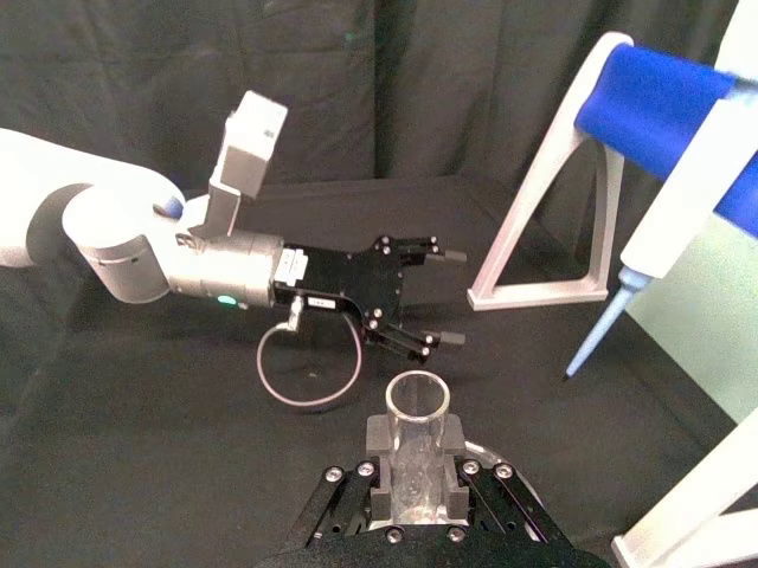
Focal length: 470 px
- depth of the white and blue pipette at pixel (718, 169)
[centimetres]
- 25.4 cm
